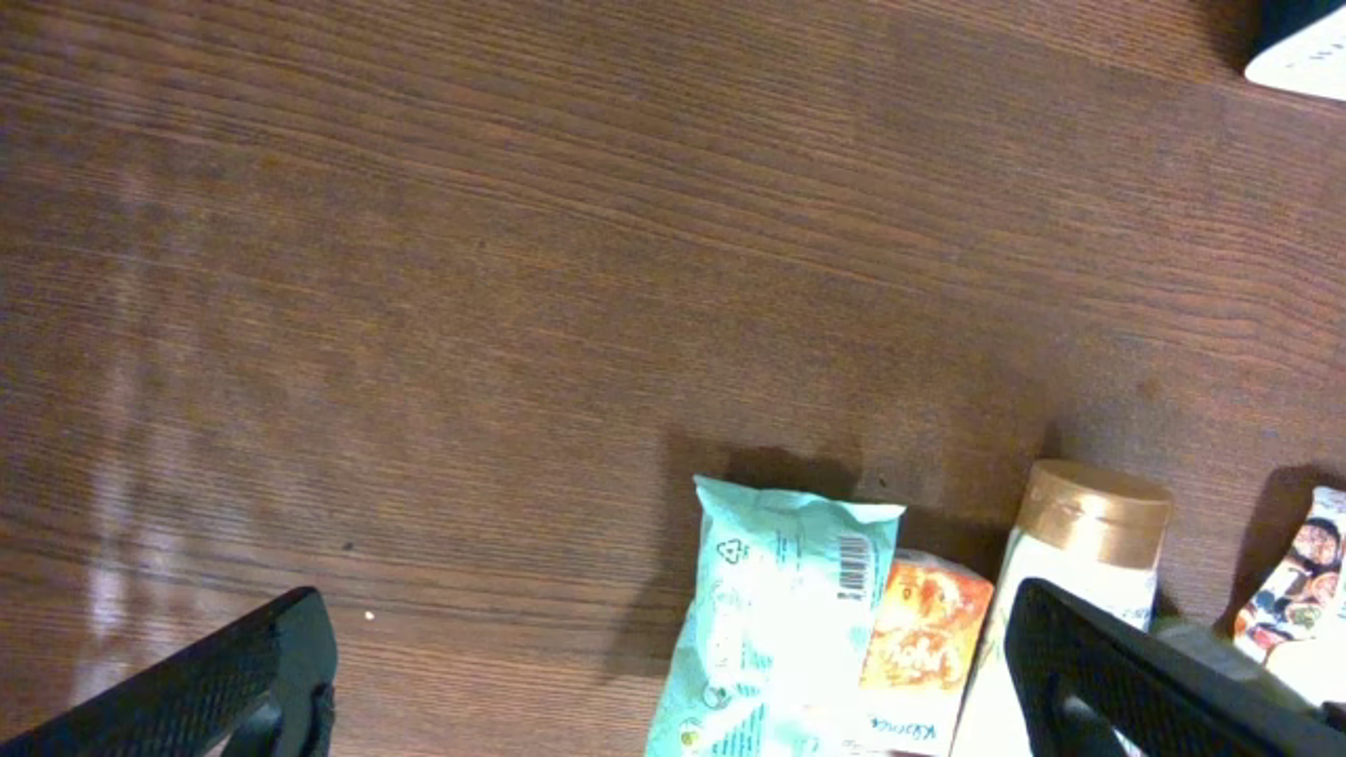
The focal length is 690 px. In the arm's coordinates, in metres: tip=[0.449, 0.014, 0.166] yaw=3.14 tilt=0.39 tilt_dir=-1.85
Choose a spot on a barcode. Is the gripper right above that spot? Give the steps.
Barcode: at (852, 545)
Where the gripper would land: (623, 430)
Gap right in the picture ≈ 0.084 m
Gap up in the picture ≈ -0.039 m
Picture right, in the arm's axes = (cos(yaw), sin(yaw)) = (cos(3.14), sin(3.14)) = (-1.000, 0.002)
Picture up, in the arm's axes = (-sin(yaw), cos(yaw)) = (-0.002, -1.000)
Move = gap right × picture right + gap up × picture up = 0.084 × (-1.000, 0.002) + (-0.039) × (-0.002, -1.000) = (-0.084, 0.039) m
New position = tip + move = (0.449, 0.014) + (-0.084, 0.039) = (0.365, 0.053) m
Length of the move = √((-0.084)² + 0.039²) = 0.093 m
Lined up (within 0.02 m)? 0.093 ≥ 0.02, so no
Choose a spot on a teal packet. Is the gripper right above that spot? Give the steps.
Teal packet: at (796, 547)
Where the gripper would land: (623, 430)
Gap right in the picture ≈ 0.061 m
Gap up in the picture ≈ -0.038 m
Picture right, in the arm's axes = (cos(yaw), sin(yaw)) = (cos(3.14), sin(3.14)) = (-1.000, 0.002)
Picture up, in the arm's axes = (-sin(yaw), cos(yaw)) = (-0.002, -1.000)
Move = gap right × picture right + gap up × picture up = 0.061 × (-1.000, 0.002) + (-0.038) × (-0.002, -1.000) = (-0.061, 0.038) m
New position = tip + move = (0.449, 0.014) + (-0.061, 0.038) = (0.388, 0.052) m
Length of the move = √((-0.061)² + 0.038²) = 0.072 m
Lined up (within 0.02 m)? 0.072 ≥ 0.02, so no
